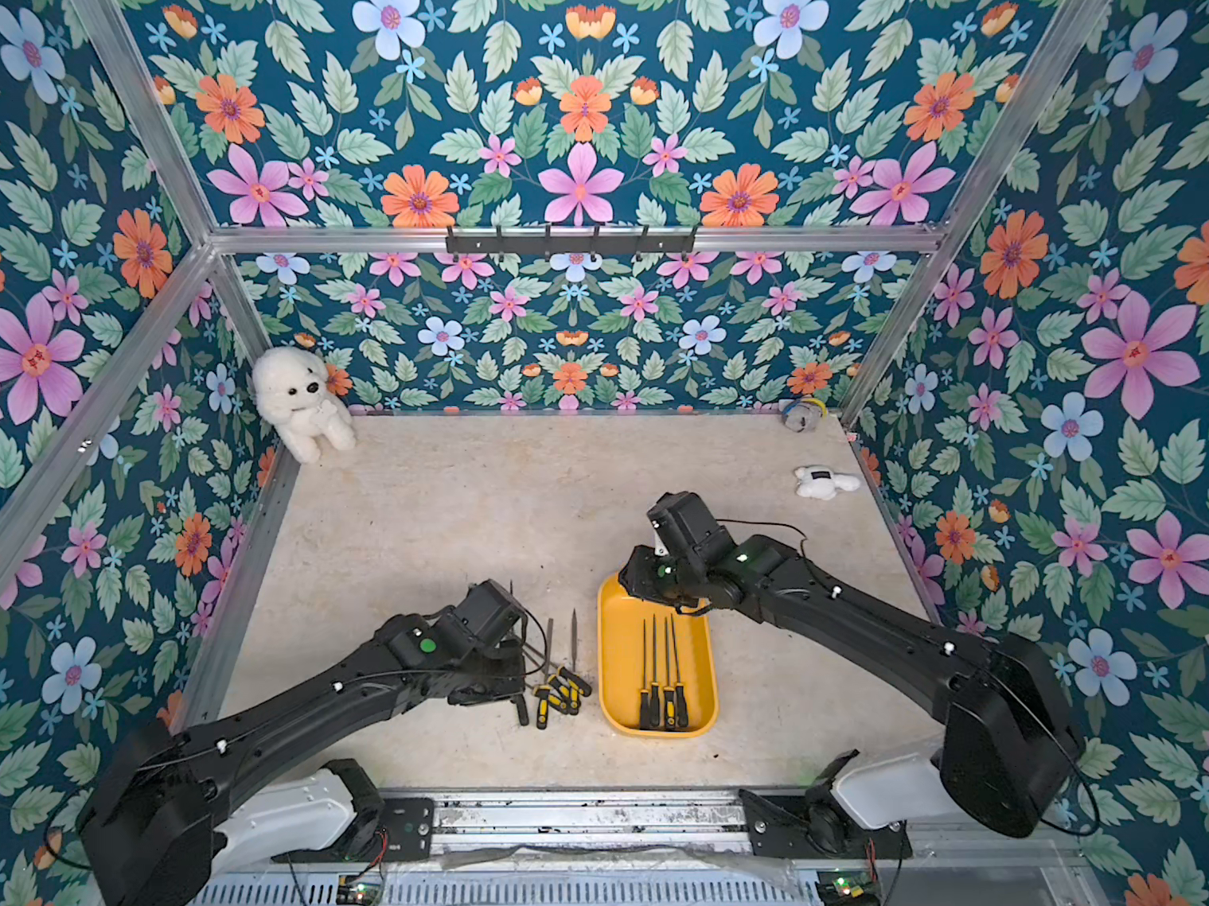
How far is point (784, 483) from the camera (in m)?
1.116
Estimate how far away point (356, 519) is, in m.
1.067
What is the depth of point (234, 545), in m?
1.075
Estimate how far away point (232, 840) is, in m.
0.480
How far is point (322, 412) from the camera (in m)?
1.100
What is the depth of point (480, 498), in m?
1.099
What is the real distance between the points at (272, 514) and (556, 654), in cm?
60.1
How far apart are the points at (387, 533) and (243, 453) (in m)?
0.328
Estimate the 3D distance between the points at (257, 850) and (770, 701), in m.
0.688
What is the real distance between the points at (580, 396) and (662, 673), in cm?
59.4
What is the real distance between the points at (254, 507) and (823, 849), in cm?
107.7
